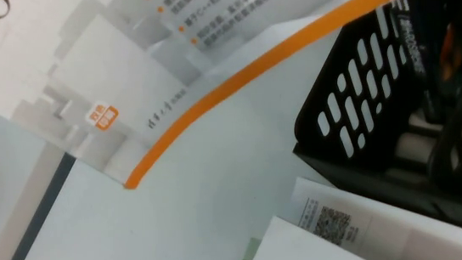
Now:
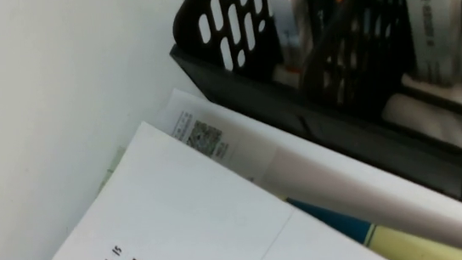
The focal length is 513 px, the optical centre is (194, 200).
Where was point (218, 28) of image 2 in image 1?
[336, 120]
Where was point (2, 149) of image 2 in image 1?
[144, 240]
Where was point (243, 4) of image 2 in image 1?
[358, 94]
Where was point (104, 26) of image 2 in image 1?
[225, 120]
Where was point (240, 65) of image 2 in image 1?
[361, 147]
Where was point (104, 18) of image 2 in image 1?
[224, 113]
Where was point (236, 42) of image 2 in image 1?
[355, 128]
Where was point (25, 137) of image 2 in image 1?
[163, 227]
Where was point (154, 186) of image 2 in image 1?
out of view
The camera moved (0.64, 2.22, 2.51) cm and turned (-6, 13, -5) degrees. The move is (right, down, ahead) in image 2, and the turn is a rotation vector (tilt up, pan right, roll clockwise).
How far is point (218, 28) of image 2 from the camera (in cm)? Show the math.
In image 1: (336, 120)
Lens distortion: small
With the camera's turn undone = (336, 120) rotated by (6, -13, 5) degrees = (226, 75)
Parallax in y = 75 - 28 = 47 px
Pixels from centre = 75 - 200 = -125 px
Depth = (focal length · move down - pixels from centre · move ahead) / parallax = (513 · 2.22 - (-125) · 2.51) / 47 = (1138.86 - (-313.75)) / 47 = 1452.61 / 47 = 30.9 cm
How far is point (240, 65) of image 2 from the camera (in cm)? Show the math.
In image 1: (361, 147)
Lens distortion: small
With the camera's turn undone = (361, 147) rotated by (6, -13, 5) degrees = (247, 105)
Parallax in y = 105 - 65 = 40 px
Pixels from centre = 105 - 200 = -95 px
Depth = (focal length · move down - pixels from centre · move ahead) / parallax = (513 · 2.22 - (-95) · 2.51) / 40 = (1138.86 - (-238.45)) / 40 = 1377.31 / 40 = 34.4 cm
